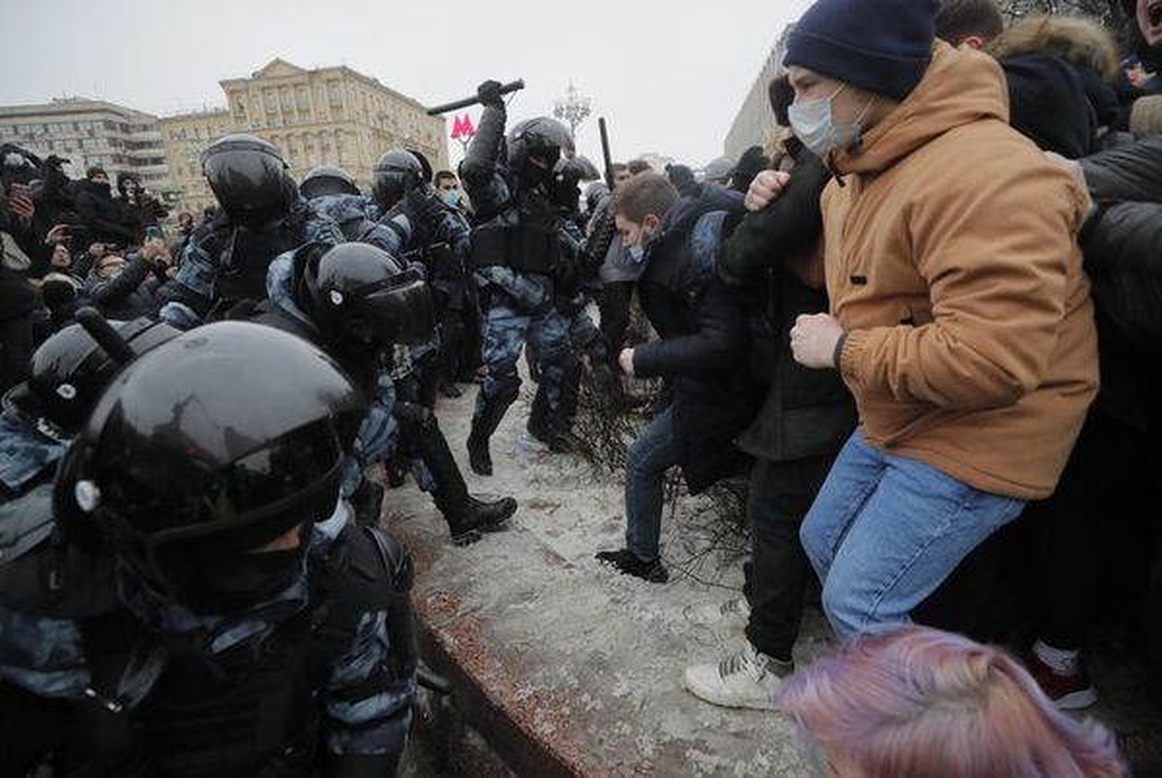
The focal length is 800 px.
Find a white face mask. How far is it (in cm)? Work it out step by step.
Position in the image: (824, 126)
Endpoints: (787, 115), (862, 130)
Apparent size = sqrt((862 - 787)^2 + (130 - 115)^2) = 76 px
Actual size ≈ 11.1 cm
Depth = focal length * actual size / apparent size = 800 * 11.1 / 76 = 116.8 cm
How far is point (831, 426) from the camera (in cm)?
143.9
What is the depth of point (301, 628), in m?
1.132
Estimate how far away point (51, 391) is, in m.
1.379
